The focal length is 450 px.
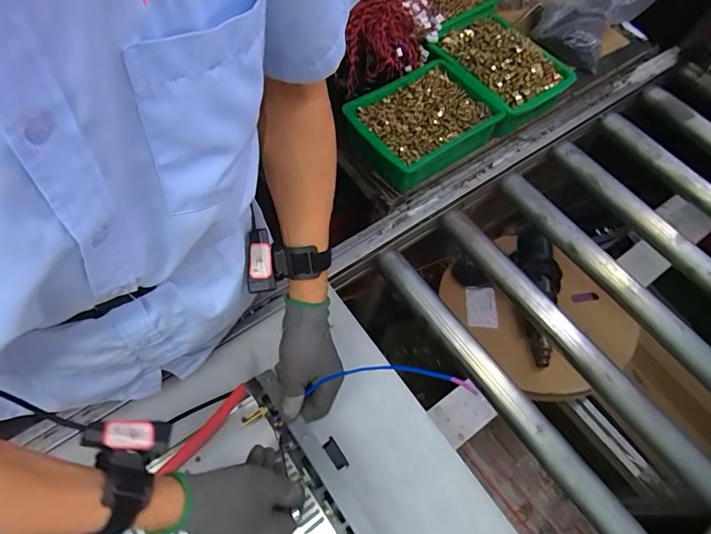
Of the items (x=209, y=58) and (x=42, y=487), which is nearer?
(x=209, y=58)

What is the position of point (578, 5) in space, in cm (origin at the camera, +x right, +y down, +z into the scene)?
(43.6, -51.1, 88.9)

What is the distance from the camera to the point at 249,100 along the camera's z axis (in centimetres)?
30.5

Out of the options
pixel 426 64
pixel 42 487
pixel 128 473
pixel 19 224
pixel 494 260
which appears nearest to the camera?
pixel 19 224

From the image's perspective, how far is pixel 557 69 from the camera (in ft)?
2.703

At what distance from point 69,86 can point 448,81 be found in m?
0.747

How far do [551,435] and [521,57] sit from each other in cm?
64.4

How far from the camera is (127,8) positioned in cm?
21.1

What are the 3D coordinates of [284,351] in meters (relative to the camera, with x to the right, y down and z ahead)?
(-0.080, 0.095, 0.510)

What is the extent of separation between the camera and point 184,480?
0.384 metres

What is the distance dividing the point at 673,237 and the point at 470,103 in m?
0.426

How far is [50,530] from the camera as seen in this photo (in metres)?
0.308

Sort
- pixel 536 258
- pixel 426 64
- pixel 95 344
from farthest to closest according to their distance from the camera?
pixel 536 258, pixel 426 64, pixel 95 344

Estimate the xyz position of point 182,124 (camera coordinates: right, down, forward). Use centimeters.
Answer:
(-10.4, -8.5, 27.2)

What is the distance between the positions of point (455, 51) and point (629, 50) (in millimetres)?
413

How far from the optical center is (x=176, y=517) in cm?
36.9

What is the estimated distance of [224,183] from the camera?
0.331 metres

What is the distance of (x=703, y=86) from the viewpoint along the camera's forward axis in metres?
0.970

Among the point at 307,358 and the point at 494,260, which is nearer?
the point at 307,358

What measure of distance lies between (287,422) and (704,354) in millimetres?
652

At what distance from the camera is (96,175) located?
0.776 ft

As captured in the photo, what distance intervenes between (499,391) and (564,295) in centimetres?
38.2
